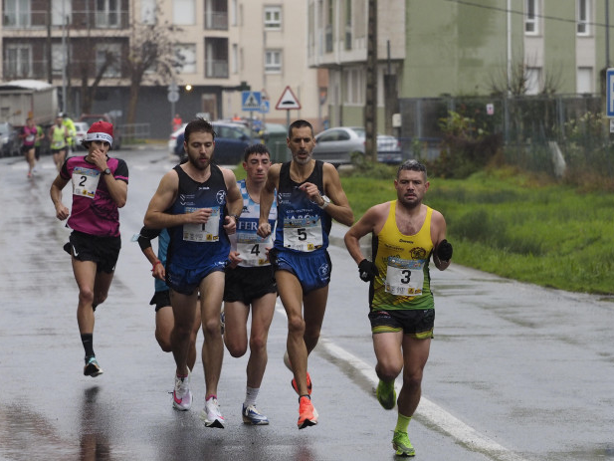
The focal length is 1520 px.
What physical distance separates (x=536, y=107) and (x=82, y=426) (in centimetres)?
3827

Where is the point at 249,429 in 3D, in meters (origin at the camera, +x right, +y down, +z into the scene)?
(-0.34, 1.16, 8.87)

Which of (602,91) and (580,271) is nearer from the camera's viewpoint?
(580,271)

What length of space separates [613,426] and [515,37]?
52.9 meters

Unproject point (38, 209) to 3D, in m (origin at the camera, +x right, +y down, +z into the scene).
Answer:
(-5.51, -0.43, 31.18)

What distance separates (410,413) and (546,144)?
28.4 metres

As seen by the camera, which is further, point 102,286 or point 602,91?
point 602,91

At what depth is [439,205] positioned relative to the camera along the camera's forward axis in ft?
93.8

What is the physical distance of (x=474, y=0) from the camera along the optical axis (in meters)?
59.7

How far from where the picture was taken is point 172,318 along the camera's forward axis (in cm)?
1016

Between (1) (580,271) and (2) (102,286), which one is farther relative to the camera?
(1) (580,271)

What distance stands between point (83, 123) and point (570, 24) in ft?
73.8

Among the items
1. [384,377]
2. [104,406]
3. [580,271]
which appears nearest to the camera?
[384,377]

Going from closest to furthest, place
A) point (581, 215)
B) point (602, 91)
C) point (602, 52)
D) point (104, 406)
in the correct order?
point (104, 406) → point (581, 215) → point (602, 91) → point (602, 52)

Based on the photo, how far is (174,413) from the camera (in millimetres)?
9443

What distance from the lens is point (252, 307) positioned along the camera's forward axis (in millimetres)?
9278

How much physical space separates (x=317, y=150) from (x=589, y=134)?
56.7 feet

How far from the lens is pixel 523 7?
199 feet

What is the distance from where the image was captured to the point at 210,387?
8.91 m

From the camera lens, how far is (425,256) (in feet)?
27.1

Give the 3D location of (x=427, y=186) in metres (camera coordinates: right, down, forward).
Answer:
(0.67, -0.24, 8.50)

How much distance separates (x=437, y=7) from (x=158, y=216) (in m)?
52.2

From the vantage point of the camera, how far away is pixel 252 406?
9028 millimetres
